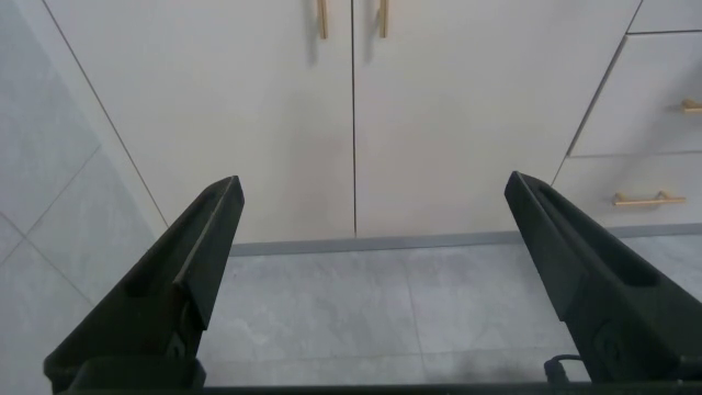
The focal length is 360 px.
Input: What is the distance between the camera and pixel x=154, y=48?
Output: Around 48.0 cm.
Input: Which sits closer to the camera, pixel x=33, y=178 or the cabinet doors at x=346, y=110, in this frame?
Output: Pixel x=33, y=178.
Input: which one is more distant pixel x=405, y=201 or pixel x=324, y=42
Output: Pixel x=405, y=201 is more distant.
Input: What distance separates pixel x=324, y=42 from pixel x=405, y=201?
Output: Best guess: 36.1 cm.
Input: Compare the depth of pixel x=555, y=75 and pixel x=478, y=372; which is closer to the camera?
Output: Pixel x=555, y=75 sits closer.
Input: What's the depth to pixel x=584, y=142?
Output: Close to 65.4 cm.
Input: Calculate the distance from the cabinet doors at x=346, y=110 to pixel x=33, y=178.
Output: Approximately 42.8 cm.
